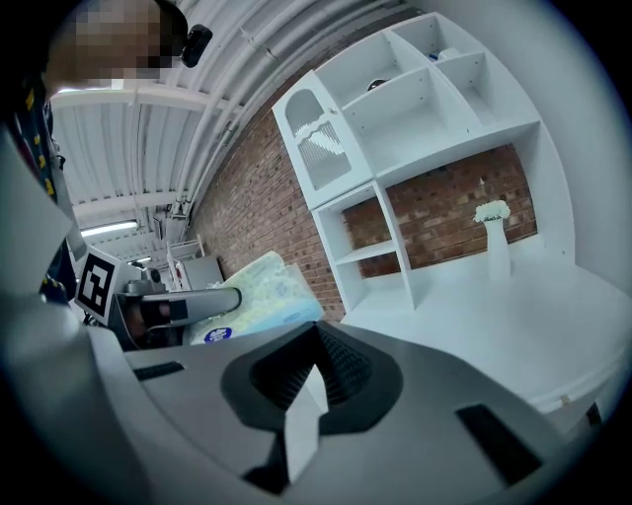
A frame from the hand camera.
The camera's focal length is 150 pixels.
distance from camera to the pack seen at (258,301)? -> It's 15.5 cm away.
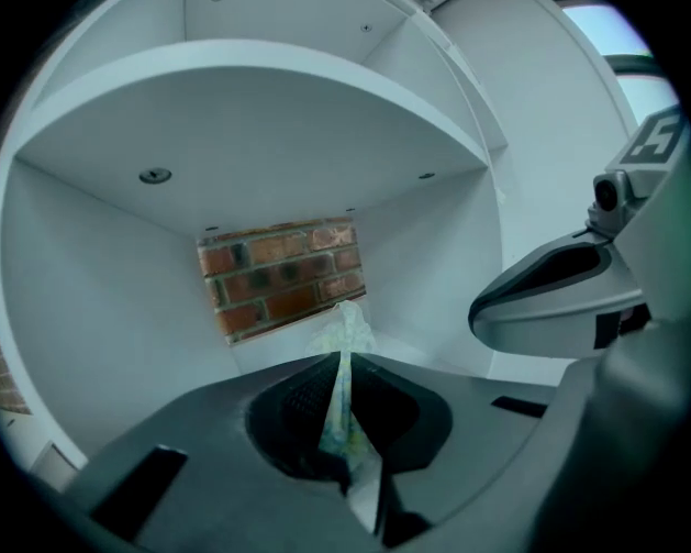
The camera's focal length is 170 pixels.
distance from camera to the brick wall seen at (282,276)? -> It's 33.5 cm away.
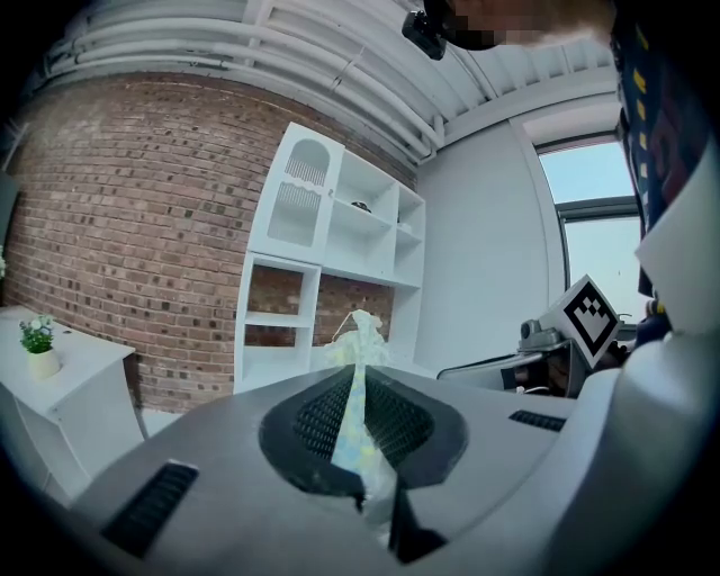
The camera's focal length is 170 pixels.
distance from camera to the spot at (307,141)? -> It's 64.9 cm away.
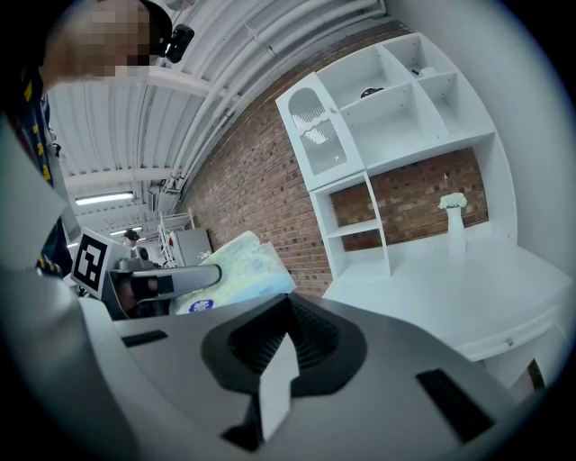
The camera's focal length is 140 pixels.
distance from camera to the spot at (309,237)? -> It's 111.9 cm away.
